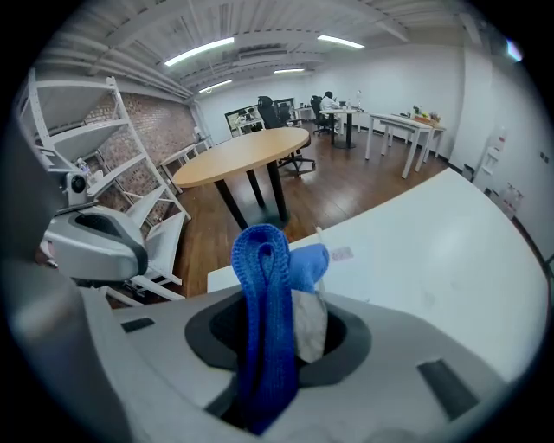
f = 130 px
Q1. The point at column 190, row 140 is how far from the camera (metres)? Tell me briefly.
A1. The camera is 3.72 m from the point at column 190, row 140.

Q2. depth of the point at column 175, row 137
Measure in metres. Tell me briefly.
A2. 2.75 m or so.

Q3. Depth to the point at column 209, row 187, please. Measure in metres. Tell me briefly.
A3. I'd say 2.27 m.

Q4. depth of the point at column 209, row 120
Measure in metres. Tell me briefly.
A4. Roughly 4.68 m from the viewpoint.

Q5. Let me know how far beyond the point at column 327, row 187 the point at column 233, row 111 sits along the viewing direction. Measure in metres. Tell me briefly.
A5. The point at column 233, row 111 sits 3.17 m further back.

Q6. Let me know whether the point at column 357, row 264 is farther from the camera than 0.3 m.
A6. Nope

